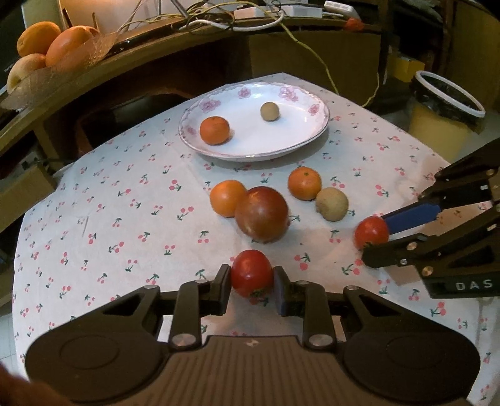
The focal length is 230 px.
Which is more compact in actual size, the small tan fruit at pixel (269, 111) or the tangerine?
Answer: the small tan fruit
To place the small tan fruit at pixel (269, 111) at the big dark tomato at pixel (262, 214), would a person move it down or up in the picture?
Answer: down
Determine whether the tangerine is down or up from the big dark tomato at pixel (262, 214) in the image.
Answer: up
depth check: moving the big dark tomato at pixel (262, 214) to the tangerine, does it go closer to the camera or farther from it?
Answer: farther
